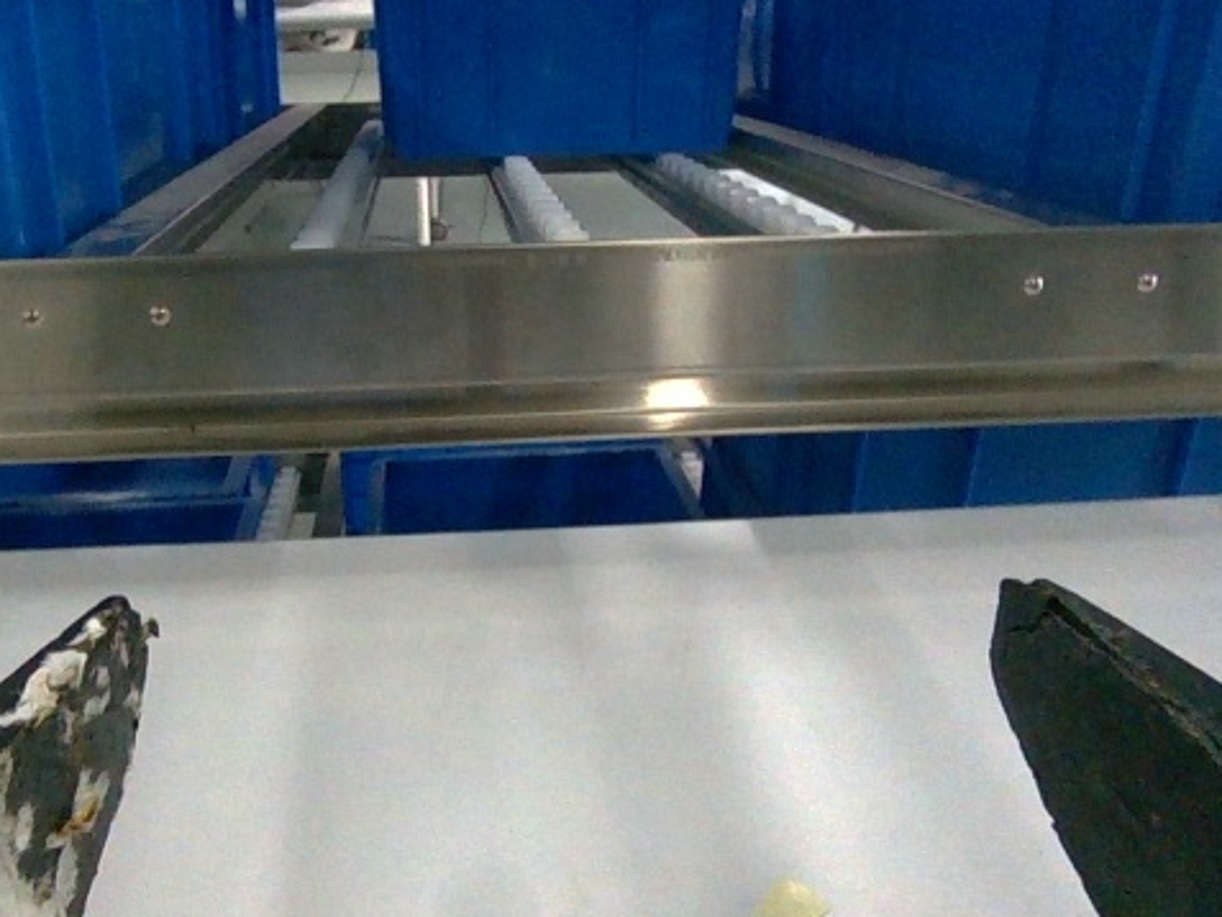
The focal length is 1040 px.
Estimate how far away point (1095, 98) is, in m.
0.56
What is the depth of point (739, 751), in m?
0.44
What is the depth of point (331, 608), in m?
0.53
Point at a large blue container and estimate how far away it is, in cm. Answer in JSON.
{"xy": [503, 62], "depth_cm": 92.5}
